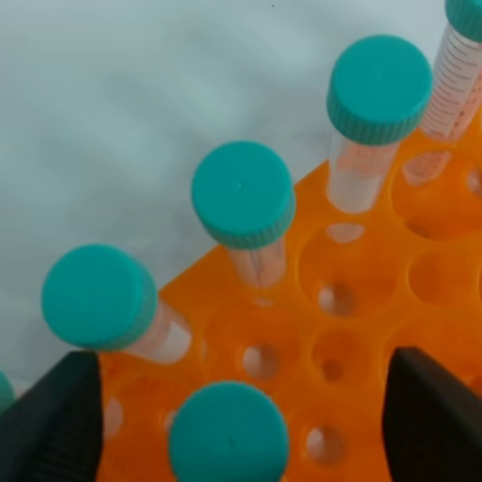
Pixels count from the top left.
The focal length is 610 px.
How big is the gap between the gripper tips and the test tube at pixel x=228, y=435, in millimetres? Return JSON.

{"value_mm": 21}

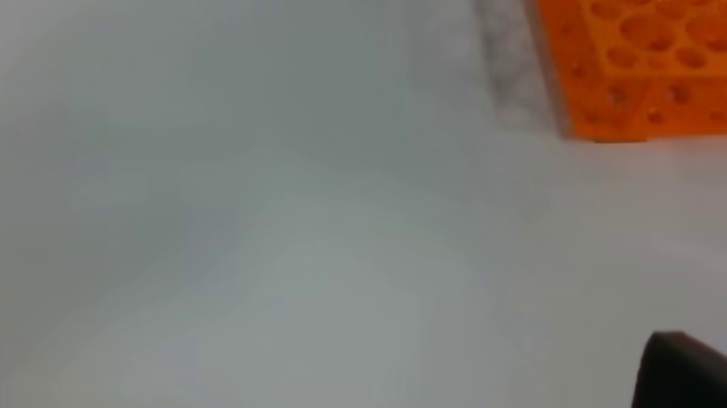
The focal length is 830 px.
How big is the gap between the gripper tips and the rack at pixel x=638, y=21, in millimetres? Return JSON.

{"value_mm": 344}

